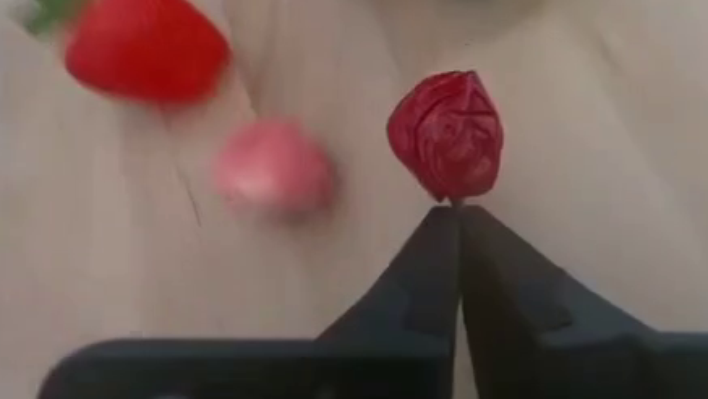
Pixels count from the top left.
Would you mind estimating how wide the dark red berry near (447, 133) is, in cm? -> Around 2.0 centimeters
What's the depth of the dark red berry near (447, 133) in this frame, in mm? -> Around 96 millimeters
